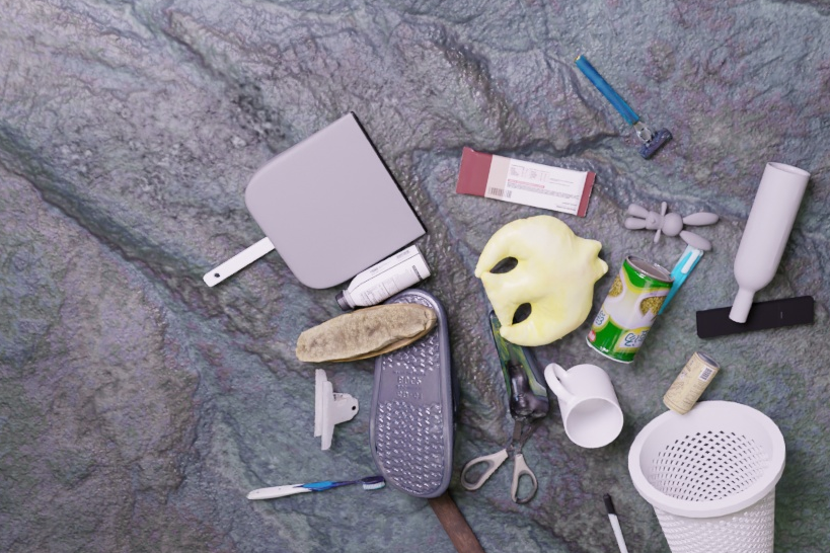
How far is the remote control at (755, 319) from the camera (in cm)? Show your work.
Opposite edges: (695, 325), (814, 308)
Actual size across the line of sight ≈ 15.5 cm
Size in pixels = √((814 − 695)² + (325 − 308)²) = 120 px
Focal length ≈ 930 px
Distance = focal length × actual size / size in pixels = 930 × 15.5 / 120 = 120.1 cm
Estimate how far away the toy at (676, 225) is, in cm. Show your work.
Opposite edges: (624, 222), (711, 243)
Actual size across the line of sight ≈ 10.8 cm
Size in pixels = √((711 − 624)² + (243 − 222)²) = 89 px
Distance = focal length × actual size / size in pixels = 930 × 10.8 / 89 = 112.9 cm
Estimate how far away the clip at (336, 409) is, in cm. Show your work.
Opposite edges: (324, 370), (323, 450)
Actual size across the line of sight ≈ 10.4 cm
Size in pixels = √((324 − 323)² + (450 − 370)²) = 80 px
Distance = focal length × actual size / size in pixels = 930 × 10.4 / 80 = 120.9 cm
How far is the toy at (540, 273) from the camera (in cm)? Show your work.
Opposite edges: (474, 273), (606, 273)
Actual size across the line of sight ≈ 16.0 cm
Size in pixels = 606 − 474 = 132 px
Distance = focal length × actual size / size in pixels = 930 × 16.0 / 132 = 112.7 cm
